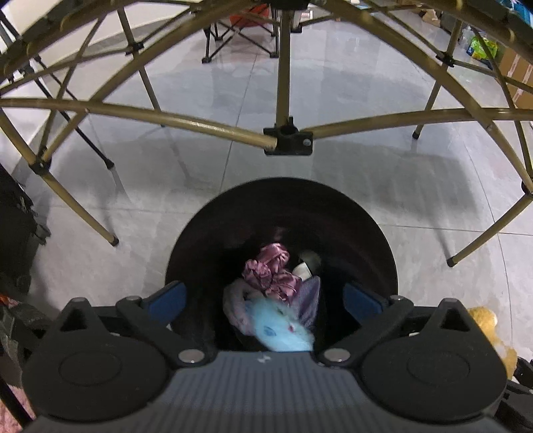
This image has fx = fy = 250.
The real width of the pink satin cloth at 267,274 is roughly 3.4 in.
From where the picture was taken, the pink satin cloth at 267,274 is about 15.3 in away.
